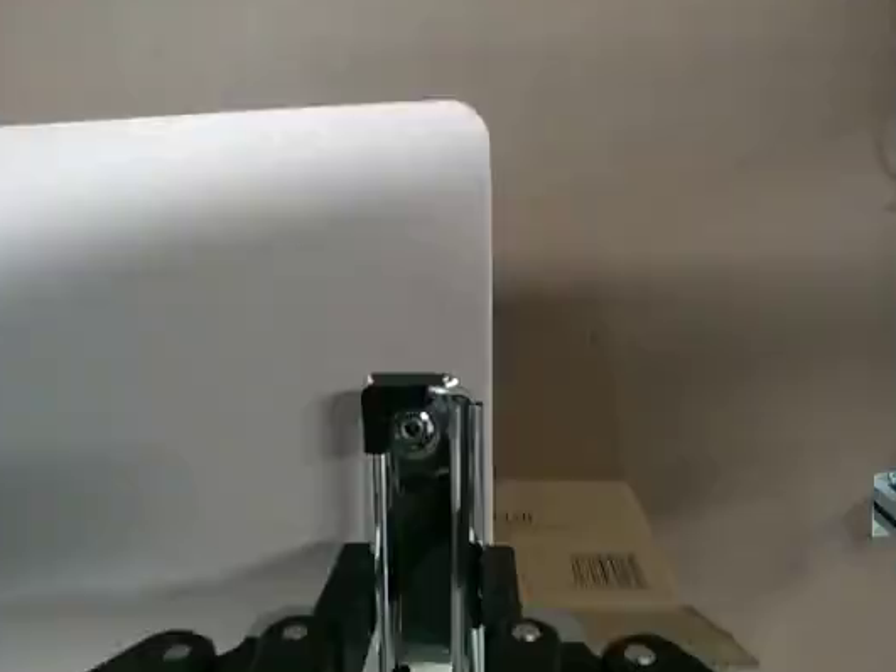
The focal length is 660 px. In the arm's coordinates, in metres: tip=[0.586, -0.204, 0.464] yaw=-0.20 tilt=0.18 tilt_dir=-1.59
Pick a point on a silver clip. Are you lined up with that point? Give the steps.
Silver clip: pixel (415, 512)
Going straight down, the gripper lands at: (430, 579)
Error right in the image: about -0.002 m
Error up in the image: about 0.022 m
Image right, in the arm's axes = (cos(yaw), sin(yaw)) = (cos(-0.20), sin(-0.20)) = (0.980, -0.199)
Image up, in the arm's axes = (-sin(yaw), cos(yaw)) = (0.199, 0.980)
Move = error right * image right + error up * image up = -0.002 * (0.980, -0.199) + 0.022 * (0.199, 0.980) = (0.002, 0.022) m
Goal = tip + move = (0.586, -0.204) + (0.002, 0.022) = (0.588, -0.182) m
Distance to move = sqrt(0.002^2 + 0.022^2) = 0.022 m
Lined up (within 0.02 m)? 0.022 >= 0.02, so no
